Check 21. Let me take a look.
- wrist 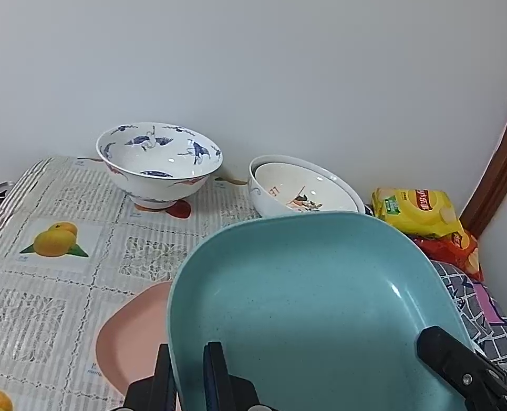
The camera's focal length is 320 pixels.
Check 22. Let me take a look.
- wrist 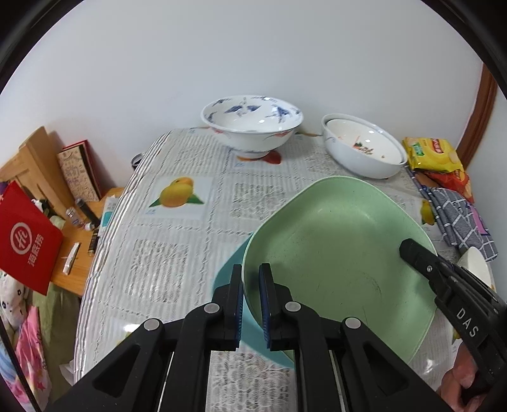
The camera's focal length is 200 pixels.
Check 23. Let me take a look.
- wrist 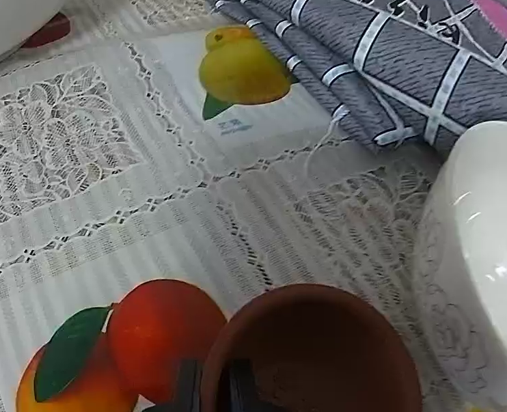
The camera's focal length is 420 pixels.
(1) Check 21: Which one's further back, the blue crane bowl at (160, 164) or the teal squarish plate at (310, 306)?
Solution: The blue crane bowl
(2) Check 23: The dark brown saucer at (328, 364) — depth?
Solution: 0.12 metres
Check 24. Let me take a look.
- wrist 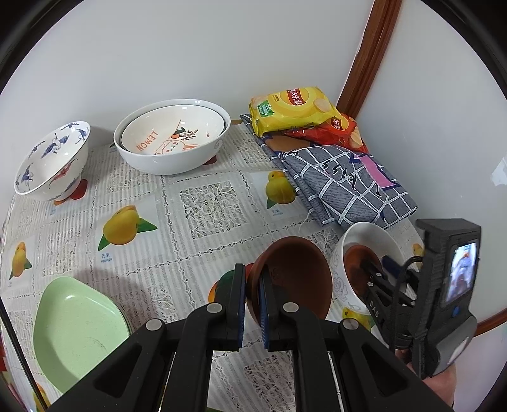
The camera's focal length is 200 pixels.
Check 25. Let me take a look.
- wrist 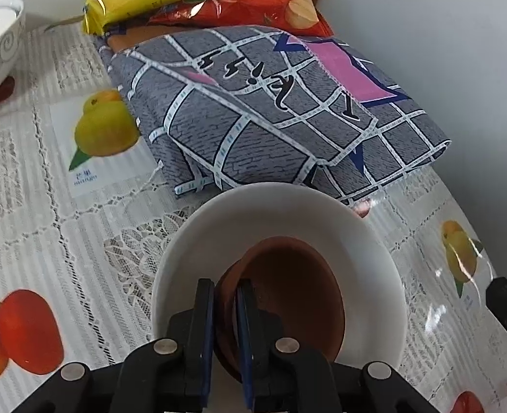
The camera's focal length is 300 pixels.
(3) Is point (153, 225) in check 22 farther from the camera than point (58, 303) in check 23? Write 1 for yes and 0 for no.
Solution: 1
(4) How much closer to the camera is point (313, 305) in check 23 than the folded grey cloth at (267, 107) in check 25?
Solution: 0.10 metres
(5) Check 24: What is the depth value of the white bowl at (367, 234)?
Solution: 0.23 metres
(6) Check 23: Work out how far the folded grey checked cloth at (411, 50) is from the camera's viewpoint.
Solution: 0.17 metres
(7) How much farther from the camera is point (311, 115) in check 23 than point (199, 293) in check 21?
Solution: 0.09 metres
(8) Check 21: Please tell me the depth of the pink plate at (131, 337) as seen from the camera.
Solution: 0.27 metres
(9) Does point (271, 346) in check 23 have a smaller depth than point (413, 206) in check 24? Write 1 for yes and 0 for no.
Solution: 1
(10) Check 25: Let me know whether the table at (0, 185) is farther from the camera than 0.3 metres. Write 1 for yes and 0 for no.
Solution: 0
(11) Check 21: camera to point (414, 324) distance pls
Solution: 0.15 metres
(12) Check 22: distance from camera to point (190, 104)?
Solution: 0.38 metres
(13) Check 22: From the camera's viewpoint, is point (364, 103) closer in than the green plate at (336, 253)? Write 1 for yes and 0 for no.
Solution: 0
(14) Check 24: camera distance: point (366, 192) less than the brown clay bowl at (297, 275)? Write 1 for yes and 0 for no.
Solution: 0
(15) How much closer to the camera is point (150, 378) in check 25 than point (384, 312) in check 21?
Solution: 0.10 metres
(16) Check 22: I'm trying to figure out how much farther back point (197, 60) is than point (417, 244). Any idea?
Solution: 0.18 metres
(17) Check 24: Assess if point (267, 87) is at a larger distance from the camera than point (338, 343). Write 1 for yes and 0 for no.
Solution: 1
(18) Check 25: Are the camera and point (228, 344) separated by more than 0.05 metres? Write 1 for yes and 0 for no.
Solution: 1
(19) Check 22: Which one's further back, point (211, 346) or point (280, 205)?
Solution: Point (280, 205)
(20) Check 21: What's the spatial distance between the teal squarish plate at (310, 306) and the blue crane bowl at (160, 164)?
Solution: 0.42 metres
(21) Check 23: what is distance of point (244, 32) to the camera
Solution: 0.24 metres
